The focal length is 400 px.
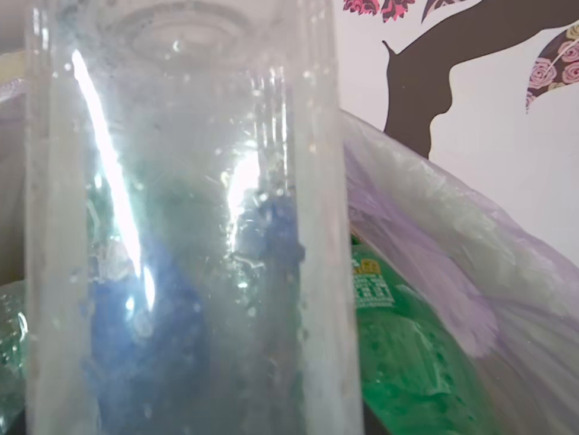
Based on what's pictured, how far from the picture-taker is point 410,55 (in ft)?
1.289

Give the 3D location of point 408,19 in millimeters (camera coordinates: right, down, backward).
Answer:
(106, -170, -378)

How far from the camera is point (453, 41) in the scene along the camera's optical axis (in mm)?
370

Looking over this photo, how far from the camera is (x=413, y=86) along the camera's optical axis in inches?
15.93

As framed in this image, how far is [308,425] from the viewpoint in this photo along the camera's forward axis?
0.069 meters

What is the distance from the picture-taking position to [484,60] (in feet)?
1.200

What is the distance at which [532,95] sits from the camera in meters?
0.363

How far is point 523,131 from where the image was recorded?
0.379 meters

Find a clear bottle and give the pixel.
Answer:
(189, 180)

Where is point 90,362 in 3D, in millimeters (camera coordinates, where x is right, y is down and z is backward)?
(-31, 21, -60)

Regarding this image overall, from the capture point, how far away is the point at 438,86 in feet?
1.294
